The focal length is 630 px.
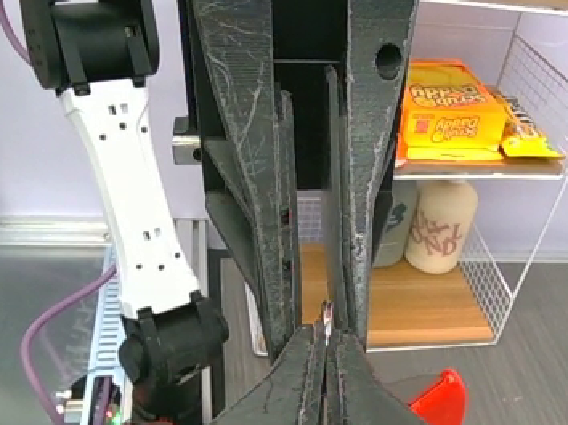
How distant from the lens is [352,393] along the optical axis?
0.319 feet

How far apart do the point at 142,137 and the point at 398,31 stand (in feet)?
1.29

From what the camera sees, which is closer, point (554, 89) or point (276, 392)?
point (276, 392)

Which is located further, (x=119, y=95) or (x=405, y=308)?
(x=405, y=308)

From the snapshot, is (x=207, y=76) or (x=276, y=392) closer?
(x=276, y=392)

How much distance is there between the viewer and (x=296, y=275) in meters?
0.17

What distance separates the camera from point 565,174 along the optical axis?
61.0 cm

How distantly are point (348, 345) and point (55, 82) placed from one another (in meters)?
0.45

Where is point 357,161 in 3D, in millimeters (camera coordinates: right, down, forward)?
(20, -14, 170)

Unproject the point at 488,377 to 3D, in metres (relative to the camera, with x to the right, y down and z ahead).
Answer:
(0.240, 0.194, 0.708)

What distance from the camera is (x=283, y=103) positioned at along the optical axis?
7.03 inches

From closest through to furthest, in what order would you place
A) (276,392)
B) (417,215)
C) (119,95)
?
(276,392) → (119,95) → (417,215)

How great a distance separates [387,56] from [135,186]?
39.0cm

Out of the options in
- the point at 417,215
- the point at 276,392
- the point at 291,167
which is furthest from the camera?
the point at 417,215

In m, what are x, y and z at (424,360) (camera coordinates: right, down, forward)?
(0.167, 0.175, 0.723)

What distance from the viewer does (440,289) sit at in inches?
31.68

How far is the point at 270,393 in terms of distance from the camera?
3.90 inches

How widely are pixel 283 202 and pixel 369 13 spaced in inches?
2.16

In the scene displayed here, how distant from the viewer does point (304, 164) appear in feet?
0.68

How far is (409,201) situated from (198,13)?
0.64 metres

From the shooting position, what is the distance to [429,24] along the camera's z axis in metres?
0.74

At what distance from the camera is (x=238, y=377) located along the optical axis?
678 mm

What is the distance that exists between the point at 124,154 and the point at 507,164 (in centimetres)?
35.6
